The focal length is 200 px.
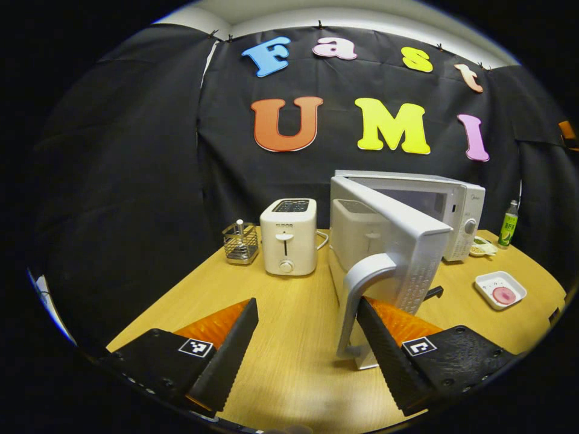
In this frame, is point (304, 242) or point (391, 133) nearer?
point (304, 242)

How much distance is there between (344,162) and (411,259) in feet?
2.364

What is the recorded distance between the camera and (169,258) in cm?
68.6

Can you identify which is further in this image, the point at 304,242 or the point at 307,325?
the point at 304,242

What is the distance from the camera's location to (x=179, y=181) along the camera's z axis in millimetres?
714

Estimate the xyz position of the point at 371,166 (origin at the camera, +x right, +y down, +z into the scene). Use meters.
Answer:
(0.339, -0.243, 0.728)

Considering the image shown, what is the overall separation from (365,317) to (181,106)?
39.03 inches

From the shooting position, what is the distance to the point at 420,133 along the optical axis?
0.646 meters

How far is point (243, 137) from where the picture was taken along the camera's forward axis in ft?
2.511

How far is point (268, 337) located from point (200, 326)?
21.9 cm

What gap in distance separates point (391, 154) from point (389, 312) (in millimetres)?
798

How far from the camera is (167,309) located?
296mm

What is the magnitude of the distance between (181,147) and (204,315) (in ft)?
2.439

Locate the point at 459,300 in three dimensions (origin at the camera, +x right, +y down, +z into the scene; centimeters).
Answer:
(35.2, 20.3, 25.0)

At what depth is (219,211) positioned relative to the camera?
85.4 cm

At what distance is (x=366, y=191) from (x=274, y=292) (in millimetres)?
299

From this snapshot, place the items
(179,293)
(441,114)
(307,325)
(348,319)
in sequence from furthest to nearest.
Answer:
(441,114) → (179,293) → (307,325) → (348,319)

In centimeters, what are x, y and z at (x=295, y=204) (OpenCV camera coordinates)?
(1.7, -4.0, 51.6)

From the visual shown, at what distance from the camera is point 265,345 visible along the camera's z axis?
238 mm

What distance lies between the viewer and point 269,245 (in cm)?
41.9

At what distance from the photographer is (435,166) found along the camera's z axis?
665 millimetres

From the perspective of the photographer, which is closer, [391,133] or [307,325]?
[307,325]

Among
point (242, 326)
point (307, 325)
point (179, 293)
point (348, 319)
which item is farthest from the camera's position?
point (179, 293)
